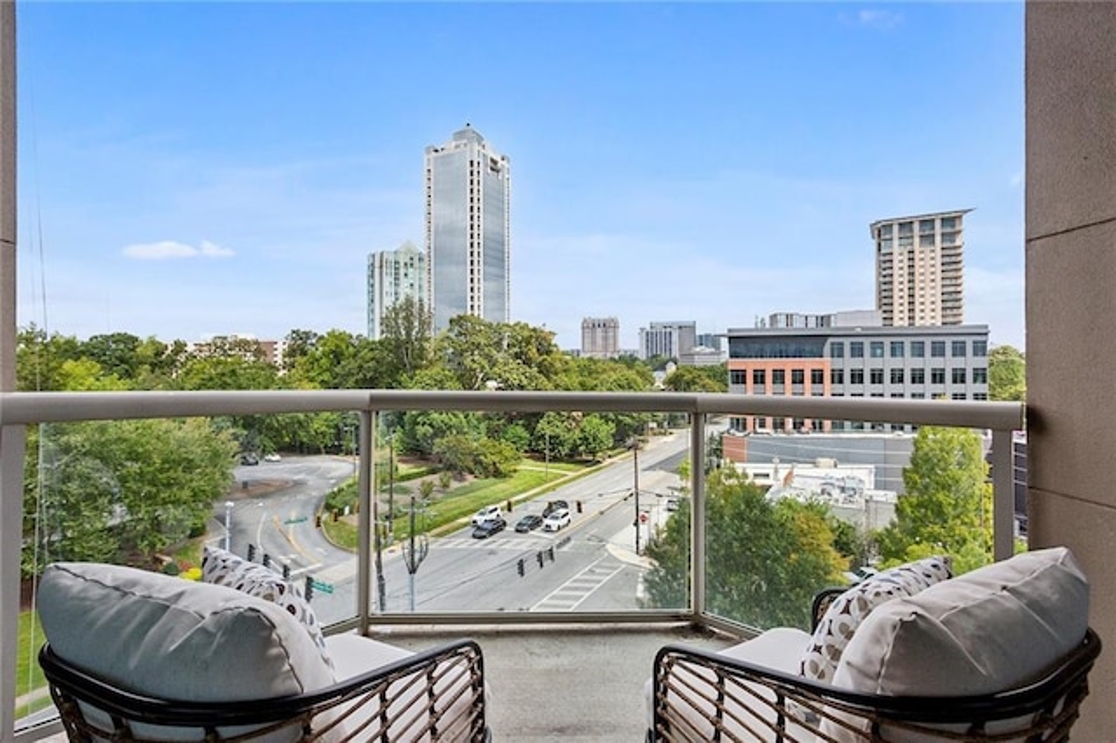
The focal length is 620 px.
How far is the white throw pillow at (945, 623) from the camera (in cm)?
94.8
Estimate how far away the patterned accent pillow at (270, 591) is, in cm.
134.0
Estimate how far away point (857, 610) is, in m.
1.248
